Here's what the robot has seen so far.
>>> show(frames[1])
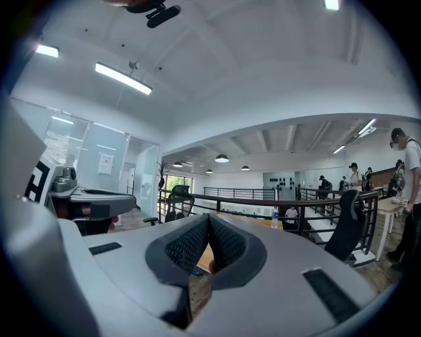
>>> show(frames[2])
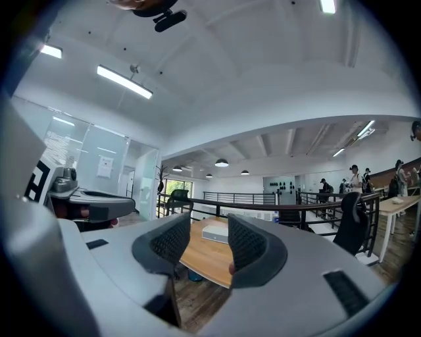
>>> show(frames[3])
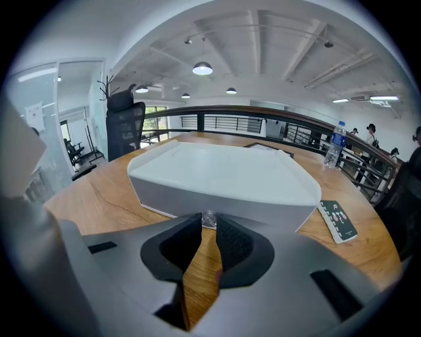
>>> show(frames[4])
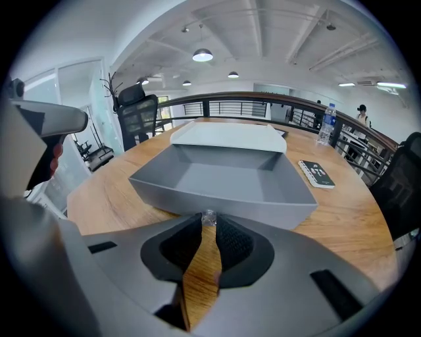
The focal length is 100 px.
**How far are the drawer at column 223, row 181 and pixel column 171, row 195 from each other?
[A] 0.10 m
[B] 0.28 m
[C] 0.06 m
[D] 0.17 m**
[A]

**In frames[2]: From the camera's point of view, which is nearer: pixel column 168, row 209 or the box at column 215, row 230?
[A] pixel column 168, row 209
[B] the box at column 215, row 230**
[B]

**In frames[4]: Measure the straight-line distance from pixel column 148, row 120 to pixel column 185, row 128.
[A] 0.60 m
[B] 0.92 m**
[A]

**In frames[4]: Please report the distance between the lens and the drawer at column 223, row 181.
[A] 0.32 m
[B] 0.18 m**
[B]

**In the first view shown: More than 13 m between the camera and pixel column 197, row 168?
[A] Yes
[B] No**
[B]

